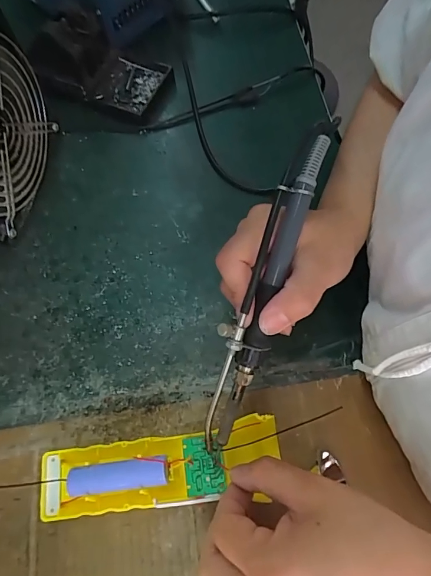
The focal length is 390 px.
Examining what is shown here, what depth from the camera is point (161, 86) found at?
1.268 feet

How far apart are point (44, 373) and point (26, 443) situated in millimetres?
51

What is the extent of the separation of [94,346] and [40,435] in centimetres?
7.4

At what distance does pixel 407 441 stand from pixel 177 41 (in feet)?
1.408

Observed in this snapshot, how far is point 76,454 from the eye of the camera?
266 millimetres

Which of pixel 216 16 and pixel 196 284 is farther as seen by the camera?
pixel 216 16

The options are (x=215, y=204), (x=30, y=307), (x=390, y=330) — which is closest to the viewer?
(x=390, y=330)

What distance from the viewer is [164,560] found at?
25.6 centimetres

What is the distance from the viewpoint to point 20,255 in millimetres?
331

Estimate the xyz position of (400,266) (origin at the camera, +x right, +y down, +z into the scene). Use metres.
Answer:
(0.110, -0.013, 0.233)

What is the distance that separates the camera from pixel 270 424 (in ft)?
0.865

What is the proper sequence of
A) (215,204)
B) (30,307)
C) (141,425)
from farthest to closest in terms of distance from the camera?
(215,204)
(30,307)
(141,425)

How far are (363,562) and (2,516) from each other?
0.229 meters

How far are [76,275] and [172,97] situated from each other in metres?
0.207

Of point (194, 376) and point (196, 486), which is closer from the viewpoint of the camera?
point (196, 486)

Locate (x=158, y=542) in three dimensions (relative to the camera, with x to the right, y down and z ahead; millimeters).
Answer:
(-38, 169, 260)

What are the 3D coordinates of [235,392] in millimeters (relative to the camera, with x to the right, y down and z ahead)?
(13, 66, 245)

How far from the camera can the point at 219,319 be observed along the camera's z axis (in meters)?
0.322

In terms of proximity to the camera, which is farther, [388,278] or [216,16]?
[216,16]

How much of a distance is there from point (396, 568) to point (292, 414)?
11.8 centimetres

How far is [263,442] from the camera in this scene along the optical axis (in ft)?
0.855

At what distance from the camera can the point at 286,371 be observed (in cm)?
30.6

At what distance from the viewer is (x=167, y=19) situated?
1.272 feet
